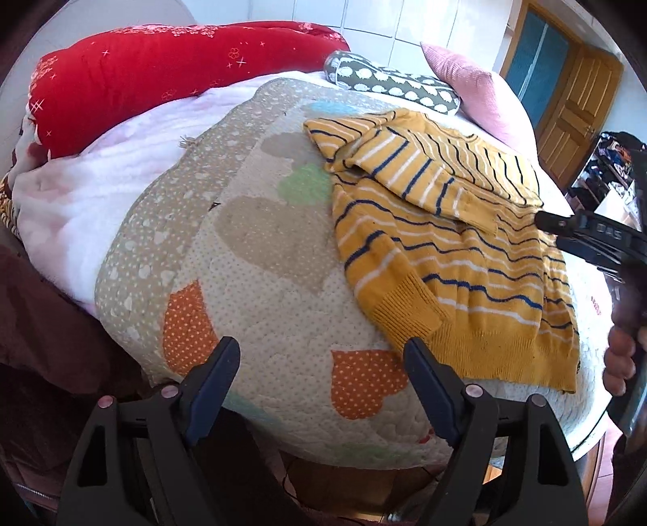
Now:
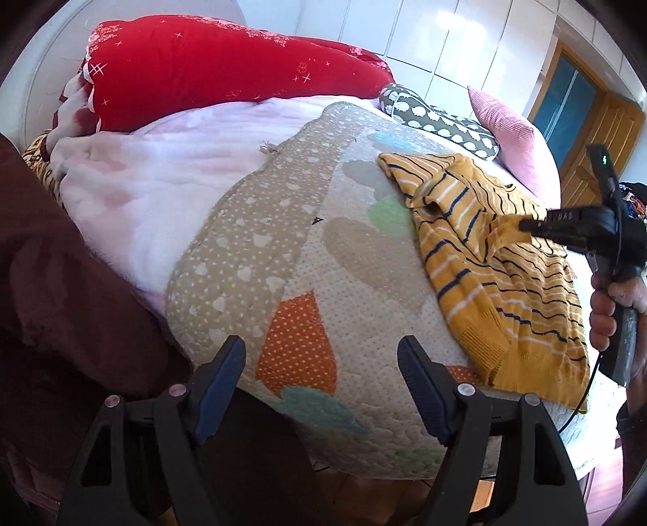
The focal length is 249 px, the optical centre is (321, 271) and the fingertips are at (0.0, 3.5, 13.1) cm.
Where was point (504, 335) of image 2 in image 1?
[433, 308]
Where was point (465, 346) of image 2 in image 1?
[379, 325]
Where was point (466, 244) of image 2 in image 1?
[405, 201]
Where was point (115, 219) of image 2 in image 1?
[56, 242]
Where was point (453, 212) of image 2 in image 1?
[385, 169]
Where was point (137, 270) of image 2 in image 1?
[73, 284]
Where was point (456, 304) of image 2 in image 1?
[365, 275]
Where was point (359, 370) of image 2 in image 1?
[247, 359]
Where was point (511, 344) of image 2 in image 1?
[446, 319]
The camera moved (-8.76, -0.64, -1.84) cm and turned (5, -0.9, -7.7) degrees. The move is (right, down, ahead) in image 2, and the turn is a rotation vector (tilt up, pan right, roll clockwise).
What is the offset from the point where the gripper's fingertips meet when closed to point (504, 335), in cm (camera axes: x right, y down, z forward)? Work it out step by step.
Match in image 1: (433, 308)
Lens distortion: too large to triangulate
Depth by eye ≈ 17.1 cm
Right of the camera ≈ 16.2 cm
Down from the camera ≈ 5.6 cm
Offset = (right, down, depth) - fingertips = (16.2, 5.6, 17.1) - (0.0, 3.5, 13.1) = (16.2, 2.1, 4.0) cm
Would closing now pinch that exact spot? no
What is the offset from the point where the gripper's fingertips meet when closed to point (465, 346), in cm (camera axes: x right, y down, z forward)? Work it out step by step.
Match in image 1: (379, 325)
Lens distortion: too large to triangulate
Depth by eye ≈ 18.3 cm
Right of the camera ≈ 12.5 cm
Down from the camera ≈ 6.4 cm
Offset = (right, down, depth) - fingertips = (12.5, 6.4, 18.3) - (0.0, 3.5, 13.1) = (12.5, 2.9, 5.2) cm
Would closing now pinch that exact spot? no
